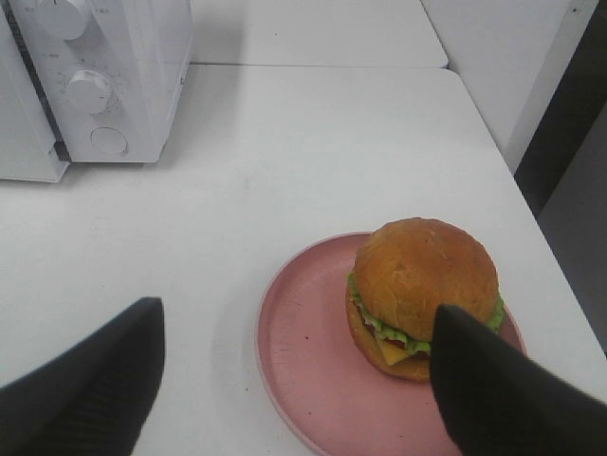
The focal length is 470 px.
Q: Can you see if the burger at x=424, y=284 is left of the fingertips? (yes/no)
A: No.
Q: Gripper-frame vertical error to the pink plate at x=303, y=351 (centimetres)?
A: 16.6cm down.
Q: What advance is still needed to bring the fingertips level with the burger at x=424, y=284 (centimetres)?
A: ~17.3cm.
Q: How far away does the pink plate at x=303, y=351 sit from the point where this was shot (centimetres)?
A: ~37.4cm.
